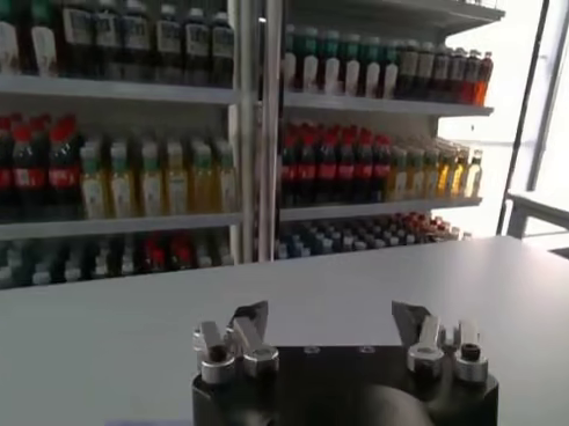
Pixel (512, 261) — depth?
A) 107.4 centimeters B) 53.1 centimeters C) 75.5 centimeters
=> C) 75.5 centimeters
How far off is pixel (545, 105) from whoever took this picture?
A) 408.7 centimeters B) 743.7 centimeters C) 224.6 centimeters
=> C) 224.6 centimeters
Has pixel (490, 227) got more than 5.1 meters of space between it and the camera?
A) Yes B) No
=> B) No
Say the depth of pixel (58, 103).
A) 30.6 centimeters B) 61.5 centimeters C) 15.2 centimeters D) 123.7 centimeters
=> D) 123.7 centimeters
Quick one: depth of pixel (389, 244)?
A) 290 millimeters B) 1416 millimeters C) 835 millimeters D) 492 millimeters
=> B) 1416 millimeters
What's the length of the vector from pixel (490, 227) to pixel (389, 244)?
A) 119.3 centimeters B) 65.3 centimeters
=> A) 119.3 centimeters
